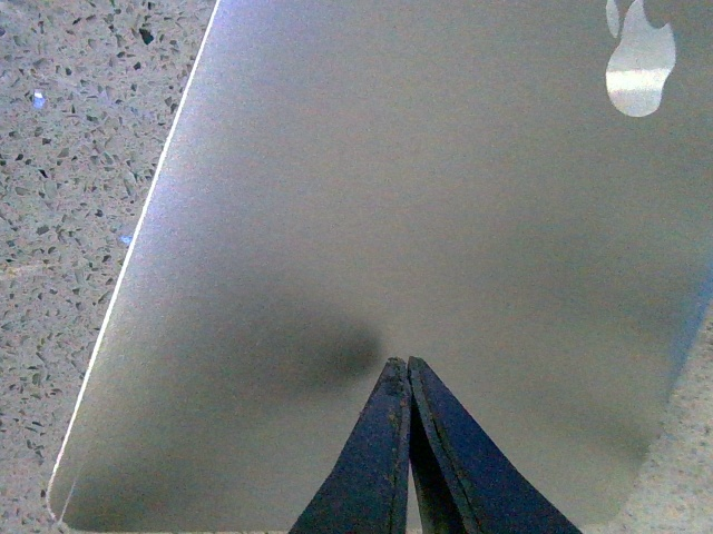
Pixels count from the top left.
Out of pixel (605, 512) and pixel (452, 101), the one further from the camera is pixel (605, 512).
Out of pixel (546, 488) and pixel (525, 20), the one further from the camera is pixel (546, 488).
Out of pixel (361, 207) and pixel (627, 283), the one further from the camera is pixel (627, 283).
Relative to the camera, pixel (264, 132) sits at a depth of 10.0cm.
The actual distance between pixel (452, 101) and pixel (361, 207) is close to 3.7cm.
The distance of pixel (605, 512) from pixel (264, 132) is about 21.5cm.
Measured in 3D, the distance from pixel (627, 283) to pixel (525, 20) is 9.9cm.
